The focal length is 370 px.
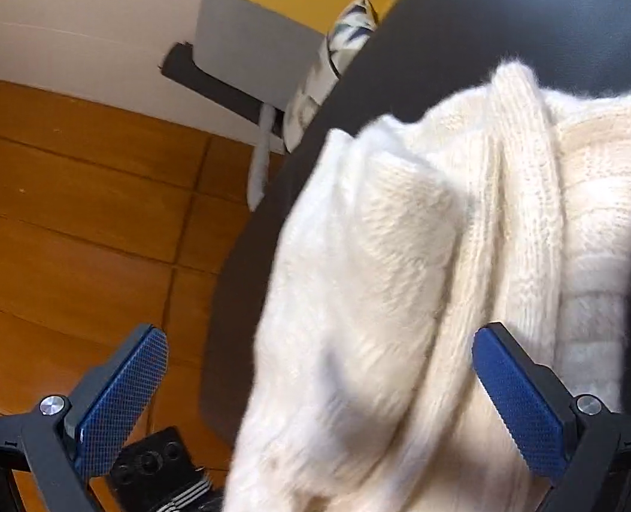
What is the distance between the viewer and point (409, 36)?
0.986ft

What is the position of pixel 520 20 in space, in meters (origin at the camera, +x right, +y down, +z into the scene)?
(0.128, -0.142, 0.167)

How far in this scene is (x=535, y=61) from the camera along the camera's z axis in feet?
0.515

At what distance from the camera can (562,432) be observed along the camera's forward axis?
60 mm

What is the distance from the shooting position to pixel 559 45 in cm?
14.0

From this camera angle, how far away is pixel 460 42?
0.226 meters

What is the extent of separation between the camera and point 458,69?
225 millimetres

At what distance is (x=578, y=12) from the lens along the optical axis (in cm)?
12.5

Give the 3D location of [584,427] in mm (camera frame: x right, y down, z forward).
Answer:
(58, 40, 58)

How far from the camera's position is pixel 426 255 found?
115 mm

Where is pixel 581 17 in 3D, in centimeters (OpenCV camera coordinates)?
(14.0, -11.9, 12.3)

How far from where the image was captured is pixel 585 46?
0.404 ft
